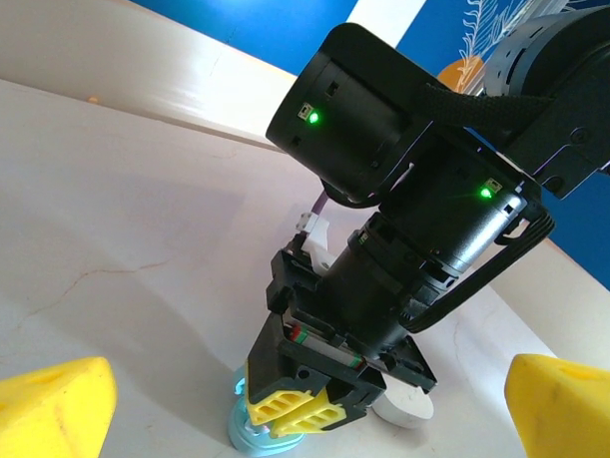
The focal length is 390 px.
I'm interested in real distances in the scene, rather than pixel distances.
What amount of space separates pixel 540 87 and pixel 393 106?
56 millimetres

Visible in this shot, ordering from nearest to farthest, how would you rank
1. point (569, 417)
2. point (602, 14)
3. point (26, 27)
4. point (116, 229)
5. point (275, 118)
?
point (569, 417) < point (602, 14) < point (275, 118) < point (116, 229) < point (26, 27)

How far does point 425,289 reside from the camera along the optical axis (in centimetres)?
18.7

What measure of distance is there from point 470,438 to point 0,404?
1.405ft

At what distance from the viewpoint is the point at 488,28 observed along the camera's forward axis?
0.780m

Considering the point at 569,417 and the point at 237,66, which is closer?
the point at 569,417

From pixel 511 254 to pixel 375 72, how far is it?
10.5 centimetres

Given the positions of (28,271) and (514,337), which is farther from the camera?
(514,337)

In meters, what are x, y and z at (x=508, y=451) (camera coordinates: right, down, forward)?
(0.212, 0.232, 0.406)

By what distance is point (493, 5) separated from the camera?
74.6 centimetres

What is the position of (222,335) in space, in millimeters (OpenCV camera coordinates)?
(-69, 89, 327)

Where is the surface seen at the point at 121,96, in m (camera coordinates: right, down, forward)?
(-0.256, -0.185, 0.541)

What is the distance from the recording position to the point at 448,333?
1.736 ft

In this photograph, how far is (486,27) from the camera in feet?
2.541

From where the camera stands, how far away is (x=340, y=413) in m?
0.220

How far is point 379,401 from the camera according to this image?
1.128ft

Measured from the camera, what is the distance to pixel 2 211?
305 millimetres

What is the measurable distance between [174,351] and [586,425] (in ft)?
0.894

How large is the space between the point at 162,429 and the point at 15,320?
117 mm

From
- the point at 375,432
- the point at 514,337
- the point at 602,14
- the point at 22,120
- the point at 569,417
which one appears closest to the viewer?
the point at 569,417

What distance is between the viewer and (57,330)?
25.7 centimetres

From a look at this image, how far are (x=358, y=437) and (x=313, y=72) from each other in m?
0.284

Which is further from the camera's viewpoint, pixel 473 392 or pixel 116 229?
pixel 473 392
